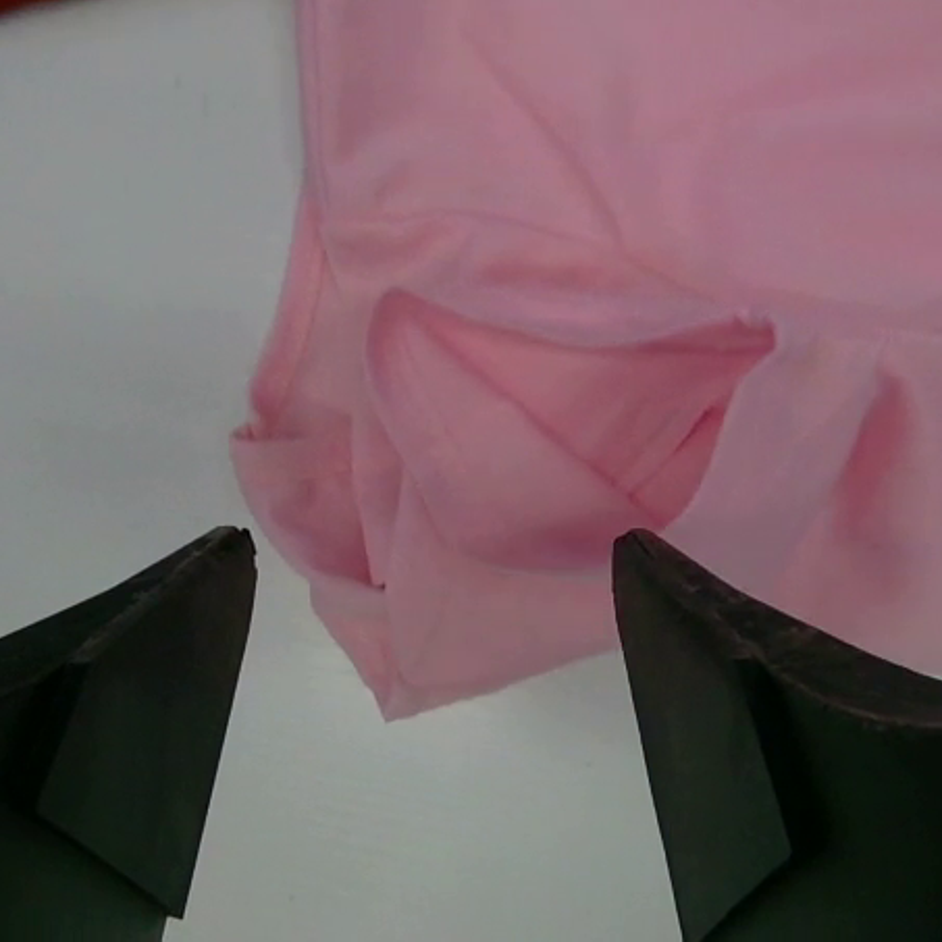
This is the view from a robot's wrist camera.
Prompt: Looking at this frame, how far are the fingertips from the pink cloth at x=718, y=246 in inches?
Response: 5.9

